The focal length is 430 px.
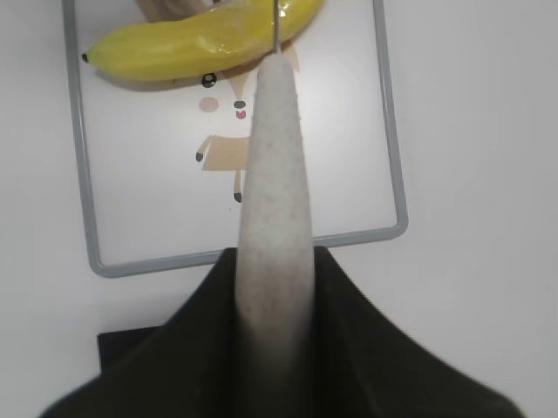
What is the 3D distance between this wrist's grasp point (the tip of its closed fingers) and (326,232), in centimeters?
18.3

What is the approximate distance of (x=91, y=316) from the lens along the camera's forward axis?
0.30m

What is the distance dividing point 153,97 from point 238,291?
9.24 inches

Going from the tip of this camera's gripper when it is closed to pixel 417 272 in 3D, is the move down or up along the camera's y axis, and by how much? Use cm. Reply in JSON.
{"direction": "down", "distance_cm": 3.2}

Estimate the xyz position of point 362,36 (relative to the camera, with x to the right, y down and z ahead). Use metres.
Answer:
(0.058, -0.111, 0.305)

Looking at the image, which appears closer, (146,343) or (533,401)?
(146,343)

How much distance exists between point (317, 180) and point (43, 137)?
19.3 centimetres

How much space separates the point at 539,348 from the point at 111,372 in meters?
0.34

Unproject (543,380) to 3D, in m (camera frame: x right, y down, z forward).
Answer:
(0.191, 0.136, 0.312)

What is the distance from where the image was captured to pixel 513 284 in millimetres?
313

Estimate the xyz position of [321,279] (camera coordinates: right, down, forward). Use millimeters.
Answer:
(9, 20, 97)

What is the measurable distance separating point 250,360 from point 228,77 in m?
0.24

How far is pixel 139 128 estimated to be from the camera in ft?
0.97

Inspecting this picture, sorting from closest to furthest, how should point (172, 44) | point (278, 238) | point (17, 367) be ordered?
point (278, 238)
point (172, 44)
point (17, 367)

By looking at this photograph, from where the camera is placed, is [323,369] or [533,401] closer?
[323,369]

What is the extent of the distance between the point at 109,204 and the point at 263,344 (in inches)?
9.38

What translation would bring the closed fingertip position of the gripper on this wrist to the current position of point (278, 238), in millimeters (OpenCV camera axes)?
(1, -15, -23)

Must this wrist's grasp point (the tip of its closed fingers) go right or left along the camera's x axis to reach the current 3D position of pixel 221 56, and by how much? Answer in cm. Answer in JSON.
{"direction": "left", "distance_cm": 3.7}

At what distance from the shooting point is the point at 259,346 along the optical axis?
0.09 m

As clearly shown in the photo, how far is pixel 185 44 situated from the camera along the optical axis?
0.27 metres

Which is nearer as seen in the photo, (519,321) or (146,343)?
(146,343)

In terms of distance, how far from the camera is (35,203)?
29.8cm

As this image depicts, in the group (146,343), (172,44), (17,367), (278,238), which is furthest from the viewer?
(17,367)

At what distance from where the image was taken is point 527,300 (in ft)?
1.03

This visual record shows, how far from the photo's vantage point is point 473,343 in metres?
0.31

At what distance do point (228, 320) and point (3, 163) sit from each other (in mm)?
279

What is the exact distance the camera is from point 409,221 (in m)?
0.31
